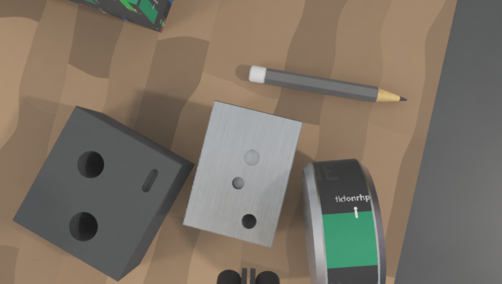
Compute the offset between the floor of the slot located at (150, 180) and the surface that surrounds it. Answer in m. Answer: 0.003
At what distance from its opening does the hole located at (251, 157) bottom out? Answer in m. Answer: 0.004
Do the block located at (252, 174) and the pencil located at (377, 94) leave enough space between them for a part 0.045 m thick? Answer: no
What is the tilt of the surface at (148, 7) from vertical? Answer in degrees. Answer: 0
